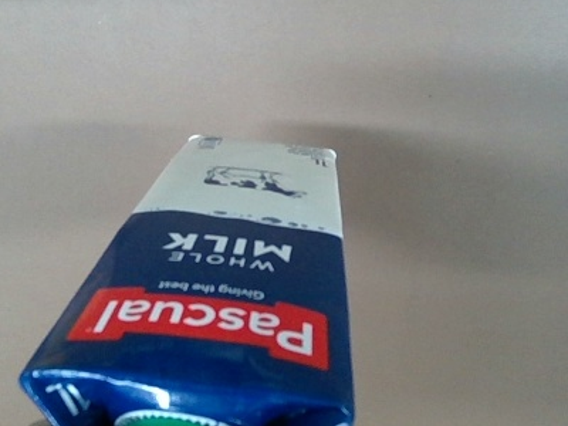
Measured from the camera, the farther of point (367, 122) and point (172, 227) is point (367, 122).
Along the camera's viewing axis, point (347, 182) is 45.9 centimeters out.
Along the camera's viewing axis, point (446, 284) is 48.7 centimeters out.
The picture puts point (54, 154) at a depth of 45.5 centimeters.
